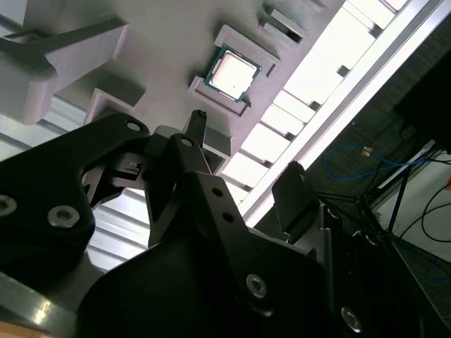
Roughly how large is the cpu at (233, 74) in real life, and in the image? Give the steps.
Real span ≈ 3.6 cm
Opposite edges: (213, 63), (250, 84)
Span in the image = √((250 - 213)² + (84 - 63)²) = 43 px
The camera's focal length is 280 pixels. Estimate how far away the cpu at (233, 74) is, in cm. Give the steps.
Depth = focal length × real span / span in the image = 280 × 3.6 / 43 = 23.4 cm
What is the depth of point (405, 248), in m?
1.441
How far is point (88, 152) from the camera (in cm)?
8.5
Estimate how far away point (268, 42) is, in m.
0.236
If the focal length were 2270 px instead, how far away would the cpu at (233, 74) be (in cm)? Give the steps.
Depth = focal length × real span / span in the image = 2270 × 3.6 / 43 = 190.0 cm
